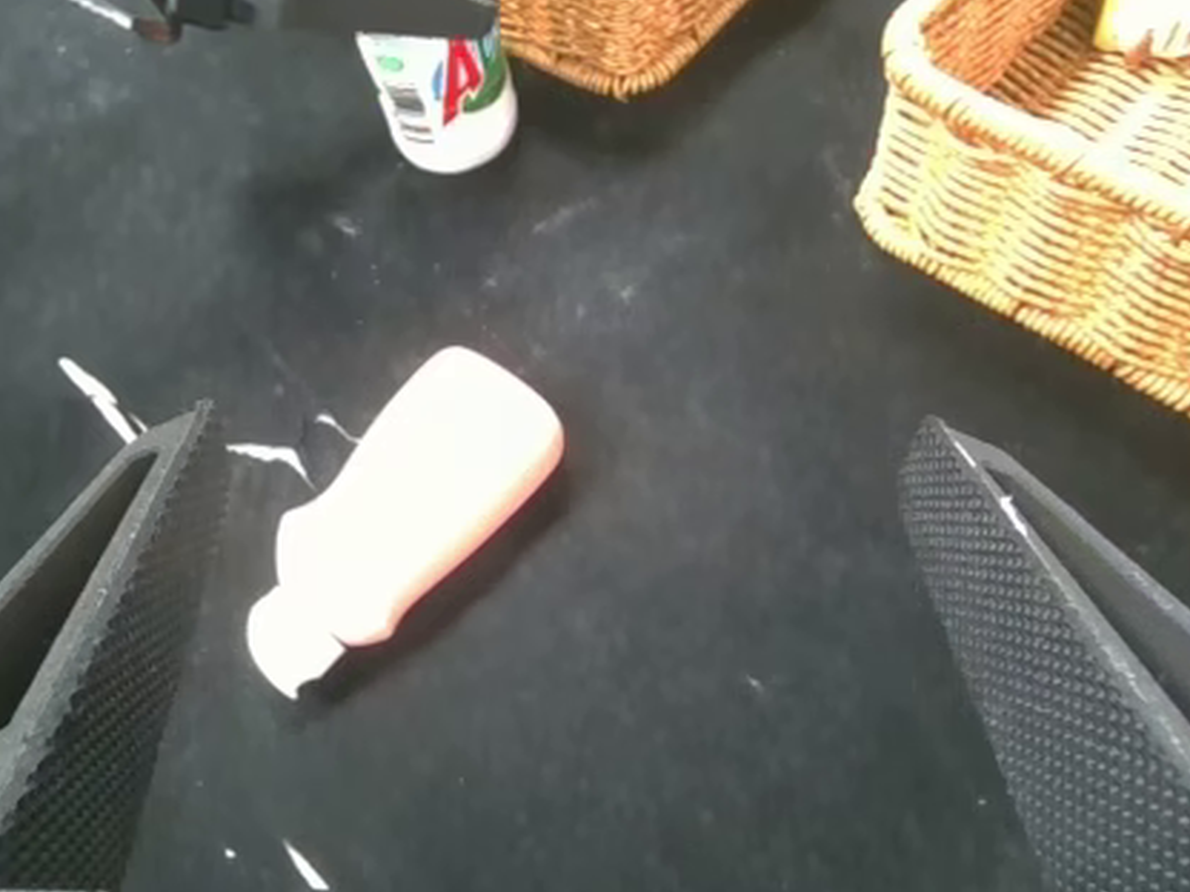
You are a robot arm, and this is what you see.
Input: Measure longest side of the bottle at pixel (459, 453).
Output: approx. 116mm
